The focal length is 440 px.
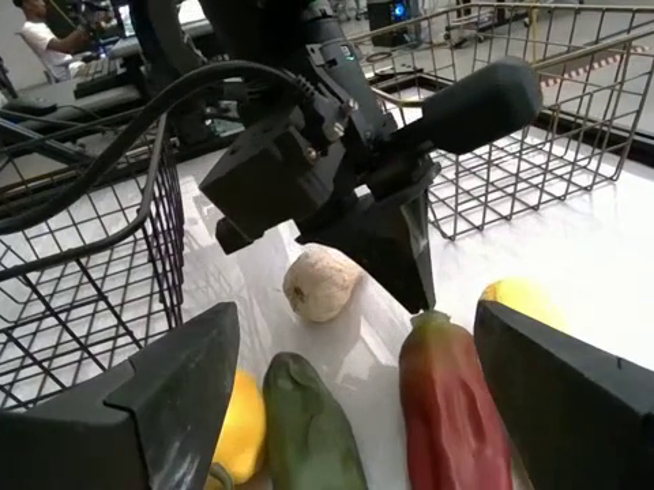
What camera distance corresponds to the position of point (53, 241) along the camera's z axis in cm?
53.0

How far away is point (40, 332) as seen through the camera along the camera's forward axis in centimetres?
37.0

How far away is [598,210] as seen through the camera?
0.351 metres

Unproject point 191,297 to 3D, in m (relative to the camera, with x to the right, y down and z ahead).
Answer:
(-0.113, 0.044, 0.369)

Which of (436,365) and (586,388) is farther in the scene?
(436,365)

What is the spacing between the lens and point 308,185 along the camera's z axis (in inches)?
7.11

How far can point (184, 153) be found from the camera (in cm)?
67.1

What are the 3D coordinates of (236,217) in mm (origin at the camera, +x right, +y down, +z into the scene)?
(-40, -12, 195)

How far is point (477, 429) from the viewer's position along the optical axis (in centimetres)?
19.5

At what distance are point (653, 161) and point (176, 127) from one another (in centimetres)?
58.5

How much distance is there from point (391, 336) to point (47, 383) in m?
0.249

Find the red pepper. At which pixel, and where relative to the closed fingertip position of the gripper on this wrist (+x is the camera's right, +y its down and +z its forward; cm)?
[454, 400], offset (5.0, 5.1, 9.1)

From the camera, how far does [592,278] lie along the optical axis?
29.1 centimetres

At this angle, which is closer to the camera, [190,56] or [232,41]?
[232,41]

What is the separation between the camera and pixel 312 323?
31.2 cm

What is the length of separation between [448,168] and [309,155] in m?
0.323

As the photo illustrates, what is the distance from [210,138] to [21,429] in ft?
2.232

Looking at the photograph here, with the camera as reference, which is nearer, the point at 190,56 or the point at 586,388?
the point at 586,388
